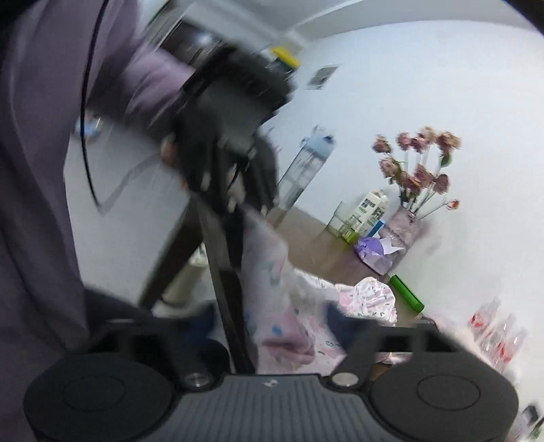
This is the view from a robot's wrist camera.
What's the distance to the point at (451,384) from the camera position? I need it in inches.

About 1.7 in from the camera.

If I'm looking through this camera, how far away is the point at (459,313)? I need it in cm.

The camera is 64.7 cm from the point at (459,313).

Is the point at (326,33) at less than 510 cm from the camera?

Yes

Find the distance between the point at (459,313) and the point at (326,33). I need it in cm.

approx 328.1 cm

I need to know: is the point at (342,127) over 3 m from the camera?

No

